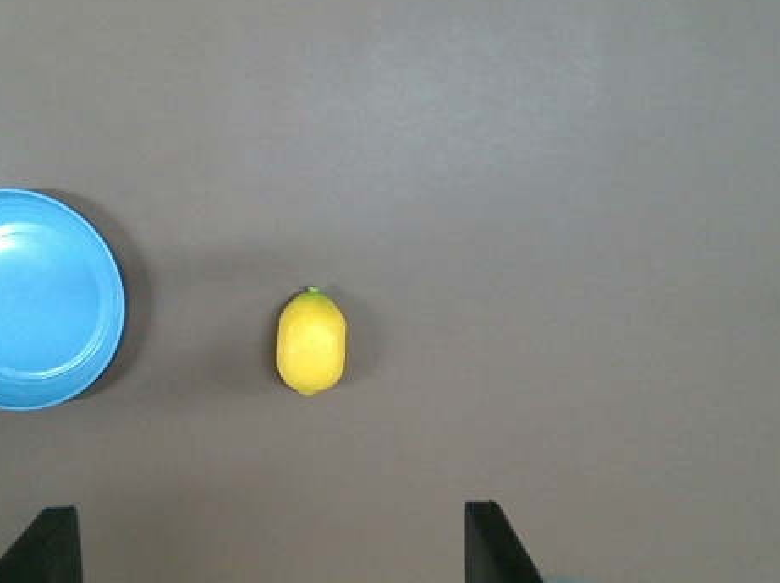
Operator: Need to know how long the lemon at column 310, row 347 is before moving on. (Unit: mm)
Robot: 90
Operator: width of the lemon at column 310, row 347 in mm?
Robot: 55
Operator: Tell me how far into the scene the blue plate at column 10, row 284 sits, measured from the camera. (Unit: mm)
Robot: 589
